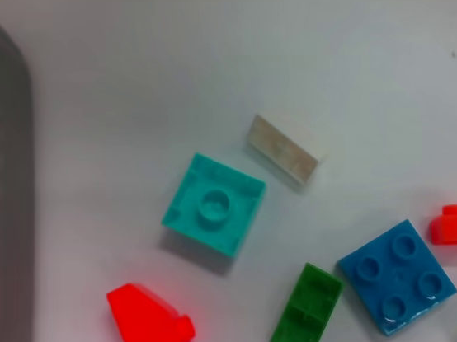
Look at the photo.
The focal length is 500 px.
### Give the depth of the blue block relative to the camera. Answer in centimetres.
Seen from the camera, the blue block lies at a depth of 18.4 centimeters.

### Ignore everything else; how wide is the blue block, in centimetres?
The blue block measures 3.1 centimeters across.

